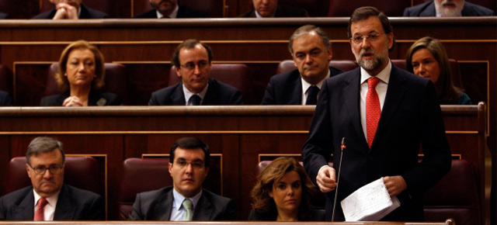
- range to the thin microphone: 413 centimeters.
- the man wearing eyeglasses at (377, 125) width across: 50 centimeters.
